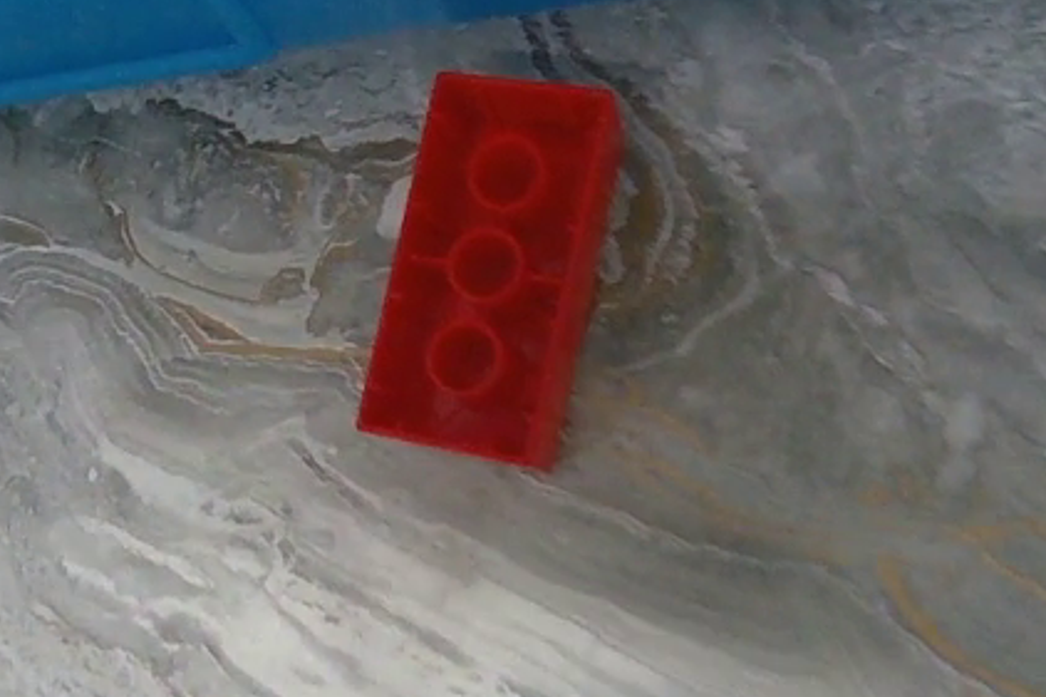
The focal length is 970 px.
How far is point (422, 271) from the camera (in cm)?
16.7
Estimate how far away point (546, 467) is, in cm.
17.0
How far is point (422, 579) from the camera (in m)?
0.184
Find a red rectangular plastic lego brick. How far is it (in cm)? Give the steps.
Pixel: (516, 162)
Edge pixels: (454, 449), (537, 84)
Apparent span = √((537 - 454)² + (449 - 84)²) = 374 px
Actual span ≈ 6.3 cm
Distance from the camera = focal length × actual span / apparent span = 970 × 6.3 / 374 = 16.3 cm
